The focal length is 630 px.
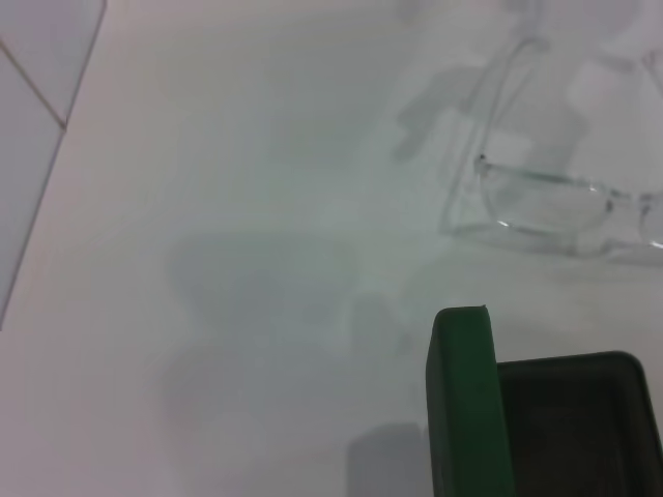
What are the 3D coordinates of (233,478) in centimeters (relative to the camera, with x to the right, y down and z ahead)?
(-4.3, 10.8, 30.1)

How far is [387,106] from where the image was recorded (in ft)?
1.318

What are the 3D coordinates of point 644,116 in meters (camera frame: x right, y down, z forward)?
(0.186, -0.078, 0.369)

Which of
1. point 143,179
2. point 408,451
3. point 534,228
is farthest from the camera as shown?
point 143,179

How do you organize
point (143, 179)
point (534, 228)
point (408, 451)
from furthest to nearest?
point (143, 179), point (534, 228), point (408, 451)

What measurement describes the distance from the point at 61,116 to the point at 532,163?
305 mm

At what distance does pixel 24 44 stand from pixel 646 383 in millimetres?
390

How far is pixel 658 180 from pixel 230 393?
0.256m

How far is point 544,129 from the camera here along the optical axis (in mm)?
375

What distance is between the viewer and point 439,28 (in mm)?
429

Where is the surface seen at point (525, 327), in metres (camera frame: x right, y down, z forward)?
(0.101, 0.038, 0.317)

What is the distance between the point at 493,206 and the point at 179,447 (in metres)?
0.210

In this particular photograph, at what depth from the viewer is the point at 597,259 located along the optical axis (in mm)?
330

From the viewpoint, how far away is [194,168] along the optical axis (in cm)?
39.9

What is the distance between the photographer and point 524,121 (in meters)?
0.380

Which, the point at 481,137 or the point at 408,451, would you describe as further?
the point at 481,137

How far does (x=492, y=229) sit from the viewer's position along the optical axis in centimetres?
34.8

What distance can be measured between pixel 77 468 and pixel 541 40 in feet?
1.213

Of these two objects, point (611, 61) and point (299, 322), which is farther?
point (611, 61)

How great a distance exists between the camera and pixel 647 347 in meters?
0.304

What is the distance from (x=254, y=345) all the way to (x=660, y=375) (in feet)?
0.646

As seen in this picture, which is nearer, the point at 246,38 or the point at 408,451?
the point at 408,451

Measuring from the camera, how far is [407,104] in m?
0.401
